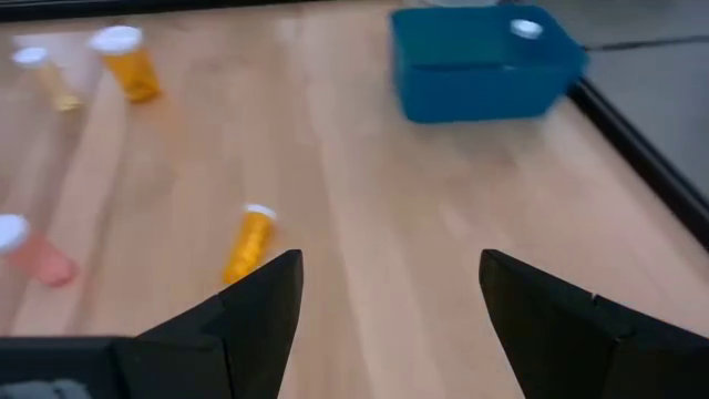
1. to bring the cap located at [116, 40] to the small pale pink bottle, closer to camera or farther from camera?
Closer.
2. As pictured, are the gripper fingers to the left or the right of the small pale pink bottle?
Right.
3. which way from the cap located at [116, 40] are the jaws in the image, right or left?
Right.
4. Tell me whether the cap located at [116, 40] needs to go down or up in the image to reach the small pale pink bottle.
Down.
